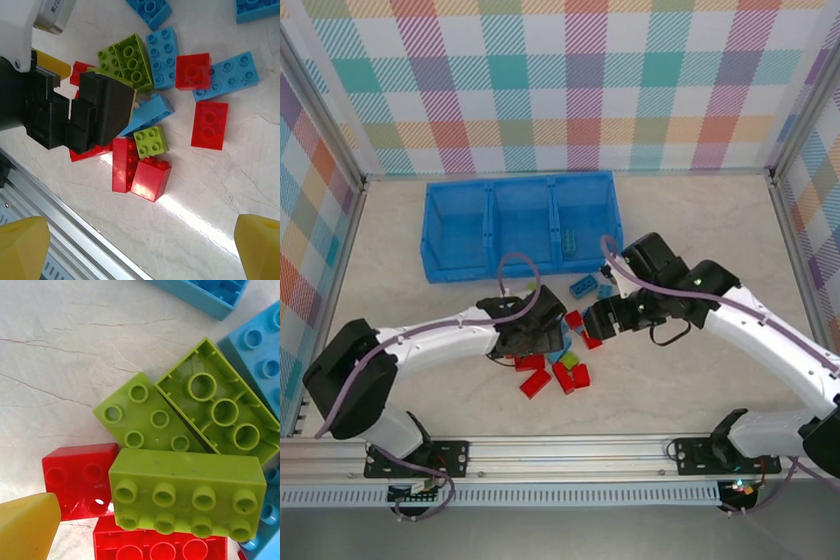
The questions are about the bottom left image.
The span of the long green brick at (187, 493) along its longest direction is 6 cm.
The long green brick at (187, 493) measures 3 cm across.
